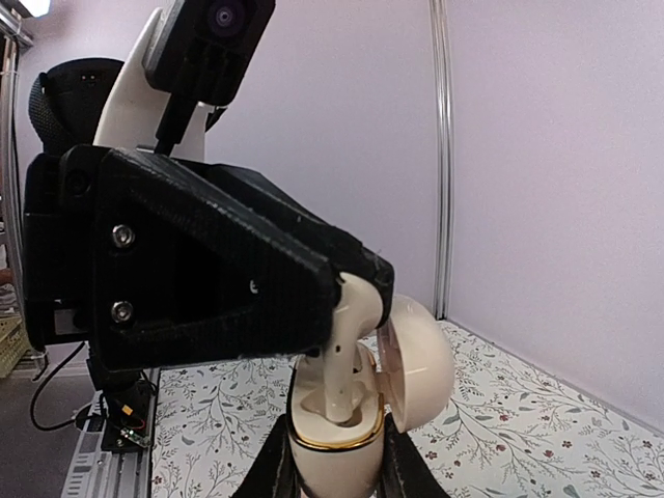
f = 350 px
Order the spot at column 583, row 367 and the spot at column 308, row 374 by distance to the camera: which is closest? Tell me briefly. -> The spot at column 308, row 374 is closer to the camera.
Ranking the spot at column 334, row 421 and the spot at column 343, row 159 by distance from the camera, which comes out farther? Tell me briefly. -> It would be the spot at column 343, row 159.
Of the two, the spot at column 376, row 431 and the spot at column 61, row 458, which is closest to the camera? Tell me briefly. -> The spot at column 376, row 431 is closest.
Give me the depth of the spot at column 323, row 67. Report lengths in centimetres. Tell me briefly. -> 72.6 centimetres from the camera.
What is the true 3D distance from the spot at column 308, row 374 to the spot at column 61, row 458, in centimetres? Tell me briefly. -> I'd say 56.2 centimetres.
